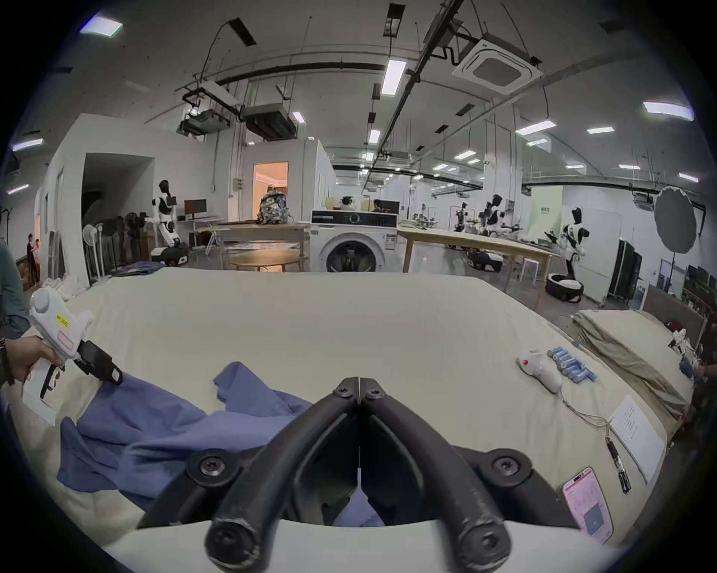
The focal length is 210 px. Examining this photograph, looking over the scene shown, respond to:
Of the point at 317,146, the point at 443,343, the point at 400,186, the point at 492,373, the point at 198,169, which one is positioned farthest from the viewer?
the point at 400,186

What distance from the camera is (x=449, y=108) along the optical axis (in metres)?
5.397

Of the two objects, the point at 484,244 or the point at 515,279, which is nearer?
the point at 484,244

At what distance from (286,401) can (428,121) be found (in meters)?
10.135

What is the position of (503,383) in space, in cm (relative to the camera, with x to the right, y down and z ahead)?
(28.0, 18.7, 32.1)

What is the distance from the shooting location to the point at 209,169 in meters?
4.494

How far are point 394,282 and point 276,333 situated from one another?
54.1 centimetres

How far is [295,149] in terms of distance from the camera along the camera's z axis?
527.1 cm

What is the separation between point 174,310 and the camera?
487 mm

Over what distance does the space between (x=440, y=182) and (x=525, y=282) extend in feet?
18.066

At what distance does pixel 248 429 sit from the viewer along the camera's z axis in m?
0.222

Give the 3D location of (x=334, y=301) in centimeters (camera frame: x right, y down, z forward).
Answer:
(-7.5, 4.7, 64.9)

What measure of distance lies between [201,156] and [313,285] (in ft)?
21.230

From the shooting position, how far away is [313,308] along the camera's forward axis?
60.0cm

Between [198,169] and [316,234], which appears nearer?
[316,234]

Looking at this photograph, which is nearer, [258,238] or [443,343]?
[443,343]

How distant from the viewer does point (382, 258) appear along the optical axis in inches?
57.70

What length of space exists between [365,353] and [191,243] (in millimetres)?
5795

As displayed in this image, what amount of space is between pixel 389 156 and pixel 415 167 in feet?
3.909

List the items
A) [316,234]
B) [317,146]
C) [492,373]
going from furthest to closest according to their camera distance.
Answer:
[317,146] > [316,234] > [492,373]

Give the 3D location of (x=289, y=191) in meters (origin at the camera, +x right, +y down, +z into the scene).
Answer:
(-2.054, -2.822, 5.686)

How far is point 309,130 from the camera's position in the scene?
23.015 ft

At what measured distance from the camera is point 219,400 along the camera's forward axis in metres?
0.261
